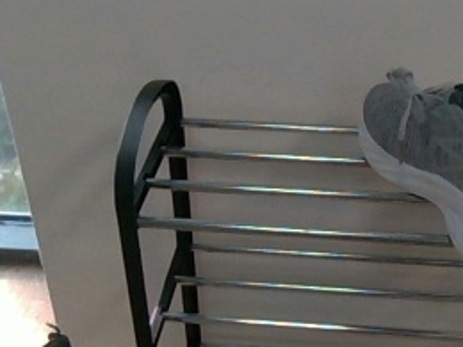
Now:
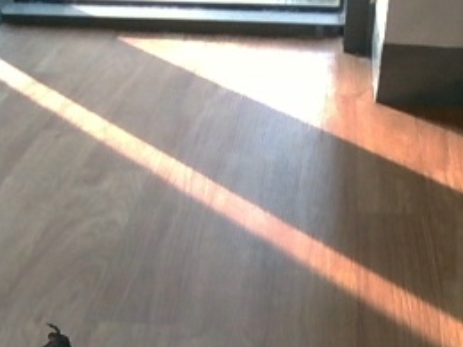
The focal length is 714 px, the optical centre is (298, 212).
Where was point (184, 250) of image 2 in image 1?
hidden
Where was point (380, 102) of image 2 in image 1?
hidden
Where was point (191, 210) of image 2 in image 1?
hidden
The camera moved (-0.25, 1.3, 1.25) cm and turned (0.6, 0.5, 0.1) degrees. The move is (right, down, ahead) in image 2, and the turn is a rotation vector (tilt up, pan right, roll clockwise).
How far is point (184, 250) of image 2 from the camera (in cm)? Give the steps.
Same point in image 1: hidden, so can't triangulate
Estimated depth ≈ 93.5 cm
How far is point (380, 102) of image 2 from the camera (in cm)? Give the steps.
Same point in image 1: hidden, so can't triangulate
Estimated depth ≈ 132.0 cm
